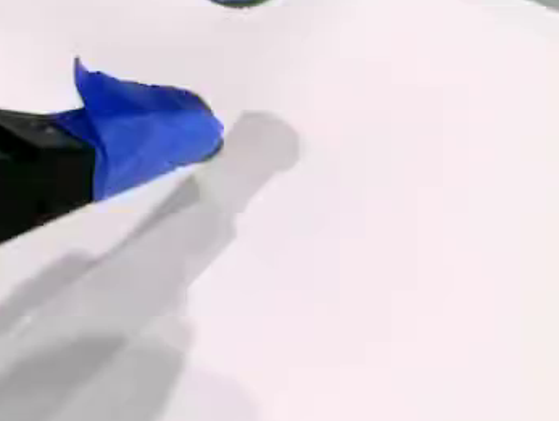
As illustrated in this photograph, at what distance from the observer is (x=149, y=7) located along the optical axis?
0.542ft

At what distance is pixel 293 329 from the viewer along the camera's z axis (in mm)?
113

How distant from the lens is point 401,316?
0.107 m

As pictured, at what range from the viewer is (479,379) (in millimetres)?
101

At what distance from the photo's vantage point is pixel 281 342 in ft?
0.371
